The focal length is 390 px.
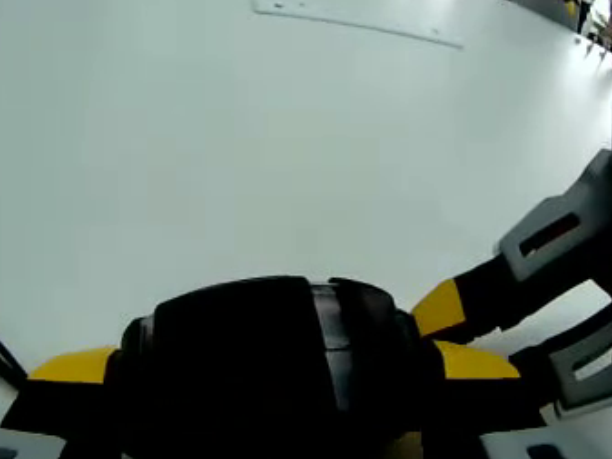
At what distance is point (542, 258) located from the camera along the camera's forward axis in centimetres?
12.5

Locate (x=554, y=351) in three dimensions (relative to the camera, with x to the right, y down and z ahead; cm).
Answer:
(8.6, 4.6, 10.9)

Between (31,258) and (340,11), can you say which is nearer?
(31,258)

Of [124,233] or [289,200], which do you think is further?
[289,200]

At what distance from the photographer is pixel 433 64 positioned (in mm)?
406

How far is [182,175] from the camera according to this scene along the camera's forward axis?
214mm

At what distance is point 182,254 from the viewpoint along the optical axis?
0.599 feet

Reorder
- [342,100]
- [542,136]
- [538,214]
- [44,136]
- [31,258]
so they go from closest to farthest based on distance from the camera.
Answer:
[538,214] < [31,258] < [44,136] < [342,100] < [542,136]

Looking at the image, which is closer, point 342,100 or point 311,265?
point 311,265

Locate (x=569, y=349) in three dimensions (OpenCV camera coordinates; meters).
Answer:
(0.090, 0.045, 0.105)

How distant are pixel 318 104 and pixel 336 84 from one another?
0.140 ft

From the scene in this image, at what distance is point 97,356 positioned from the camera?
92mm

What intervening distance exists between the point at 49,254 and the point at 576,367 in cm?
22.8

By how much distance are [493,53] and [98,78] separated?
549mm

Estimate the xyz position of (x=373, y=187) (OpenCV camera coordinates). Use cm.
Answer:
(4.3, -2.6, 24.3)

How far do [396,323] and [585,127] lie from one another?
52.9 centimetres

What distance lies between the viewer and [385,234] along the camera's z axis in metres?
0.221

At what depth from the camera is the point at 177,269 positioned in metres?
0.177

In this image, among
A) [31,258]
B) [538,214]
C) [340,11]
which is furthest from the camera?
[340,11]

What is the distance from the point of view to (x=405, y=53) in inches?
15.95

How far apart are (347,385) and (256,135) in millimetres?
203

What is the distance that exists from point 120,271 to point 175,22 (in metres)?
0.291

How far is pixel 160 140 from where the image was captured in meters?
0.227
